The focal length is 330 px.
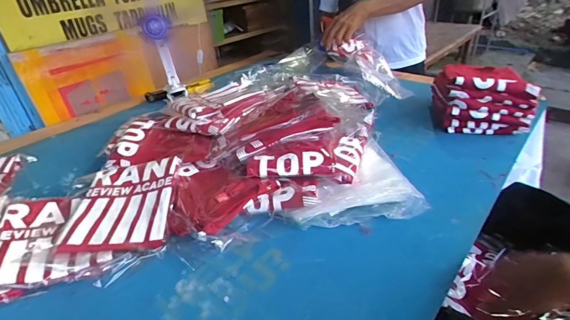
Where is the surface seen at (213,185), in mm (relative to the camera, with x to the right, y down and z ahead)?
(-148, 53, 681)

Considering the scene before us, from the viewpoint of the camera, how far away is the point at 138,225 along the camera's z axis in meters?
0.604

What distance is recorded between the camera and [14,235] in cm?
60.1

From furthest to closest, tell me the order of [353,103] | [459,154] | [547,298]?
[353,103]
[459,154]
[547,298]

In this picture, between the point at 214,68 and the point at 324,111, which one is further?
the point at 214,68

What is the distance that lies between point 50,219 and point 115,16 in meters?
0.948

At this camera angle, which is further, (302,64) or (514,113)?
(302,64)

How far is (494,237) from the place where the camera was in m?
0.770

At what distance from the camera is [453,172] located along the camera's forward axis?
71.5cm

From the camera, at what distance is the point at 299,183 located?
0.683 m

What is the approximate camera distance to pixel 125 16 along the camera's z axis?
1302mm

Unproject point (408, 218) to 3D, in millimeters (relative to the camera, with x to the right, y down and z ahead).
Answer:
(229, 108, 608)

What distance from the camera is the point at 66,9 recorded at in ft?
3.804

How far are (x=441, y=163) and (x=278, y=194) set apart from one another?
0.379 metres

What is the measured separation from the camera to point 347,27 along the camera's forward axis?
1.111 m

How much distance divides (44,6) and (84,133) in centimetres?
48.0

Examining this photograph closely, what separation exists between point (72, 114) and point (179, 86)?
0.435 meters

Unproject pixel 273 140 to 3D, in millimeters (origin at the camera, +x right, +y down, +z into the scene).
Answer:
(-25, -42, 729)

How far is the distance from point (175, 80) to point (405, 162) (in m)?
0.837

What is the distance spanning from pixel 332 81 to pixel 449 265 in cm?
73.4

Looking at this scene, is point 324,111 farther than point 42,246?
Yes

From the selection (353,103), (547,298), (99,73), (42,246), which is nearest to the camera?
(547,298)

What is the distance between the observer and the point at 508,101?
79.2cm
